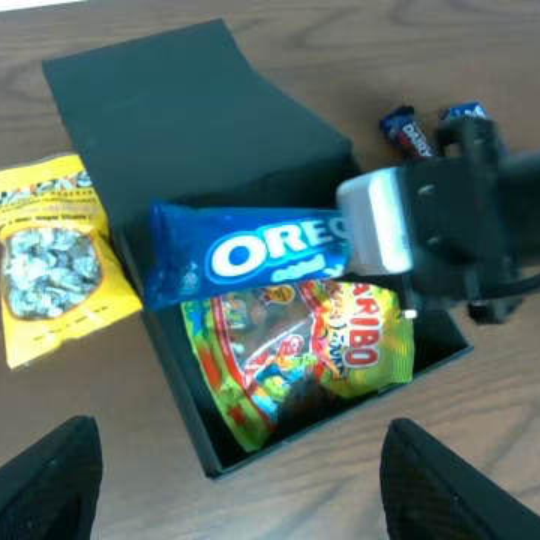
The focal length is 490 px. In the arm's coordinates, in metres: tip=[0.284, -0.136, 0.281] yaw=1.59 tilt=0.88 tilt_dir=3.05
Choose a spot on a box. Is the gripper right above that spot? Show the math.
Box: pixel (189, 132)
Where the gripper would land: (182, 473)
Gap right in the picture ≈ -0.010 m
Gap up in the picture ≈ 0.271 m
Picture right, in the arm's axes = (cos(yaw), sin(yaw)) = (cos(1.59), sin(1.59)) = (-0.019, 1.000)
Picture up, in the arm's axes = (-sin(yaw), cos(yaw)) = (-1.000, -0.019)
Move = gap right × picture right + gap up × picture up = -0.010 × (-0.019, 1.000) + 0.271 × (-1.000, -0.019) = (-0.271, -0.015) m
Target = tip + move = (0.284, -0.136) + (-0.271, -0.015) = (0.013, -0.151) m
Distance to move = √((-0.271)² + (-0.015)²) = 0.271 m
Lined up (within 0.02 m)? 0.271 ≥ 0.02, so no
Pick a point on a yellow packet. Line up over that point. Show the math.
Yellow packet: pixel (69, 294)
Where the gripper would land: (182, 473)
Gap right in the picture ≈ -0.093 m
Gap up in the picture ≈ 0.124 m
Picture right, in the arm's axes = (cos(yaw), sin(yaw)) = (cos(1.59), sin(1.59)) = (-0.019, 1.000)
Picture up, in the arm's axes = (-sin(yaw), cos(yaw)) = (-1.000, -0.019)
Move = gap right × picture right + gap up × picture up = -0.093 × (-0.019, 1.000) + 0.124 × (-1.000, -0.019) = (-0.122, -0.095) m
Target = tip + move = (0.284, -0.136) + (-0.122, -0.095) = (0.162, -0.231) m
Distance to move = √((-0.122)² + (-0.095)²) = 0.155 m
Lined up already (within 0.02 m)? 0.155 ≥ 0.02, so no
